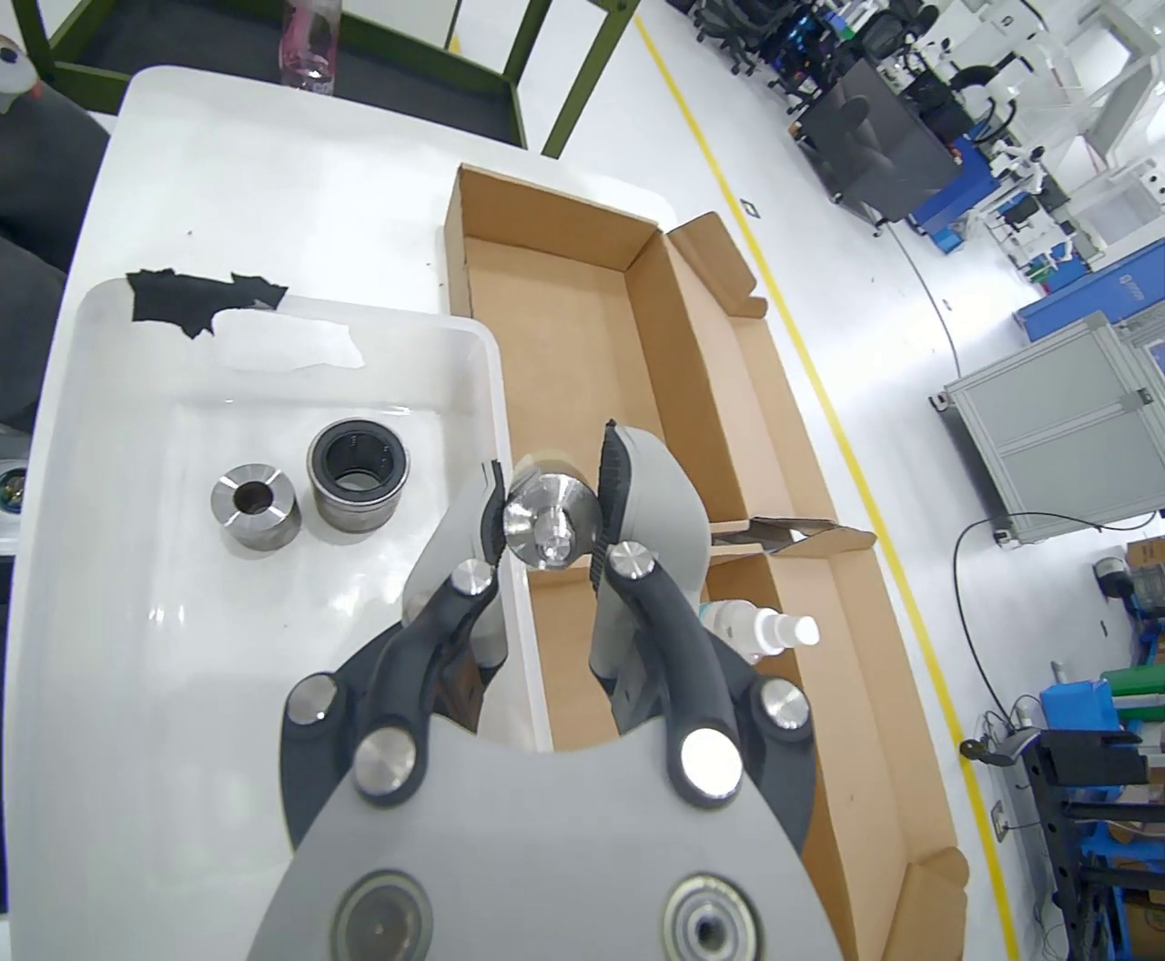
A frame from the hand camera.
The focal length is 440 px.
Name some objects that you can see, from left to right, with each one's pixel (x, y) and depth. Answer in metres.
- white plastic tray: [158, 660]; 0.224 m
- clear plastic bottle: [309, 40]; 0.566 m
- green metal cart: [498, 132]; 0.800 m
- brown cardboard box: [595, 314]; 0.456 m
- clear plastic bottle: [754, 632]; 0.254 m
- black office chair: [885, 33]; 2.717 m

